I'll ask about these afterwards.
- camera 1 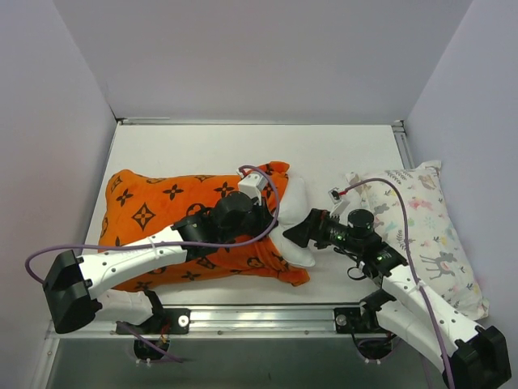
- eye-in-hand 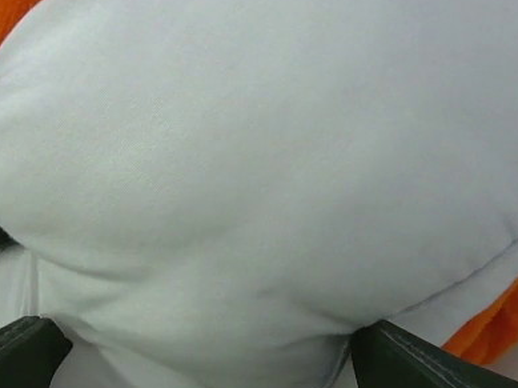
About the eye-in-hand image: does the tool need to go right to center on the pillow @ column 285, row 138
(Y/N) Y
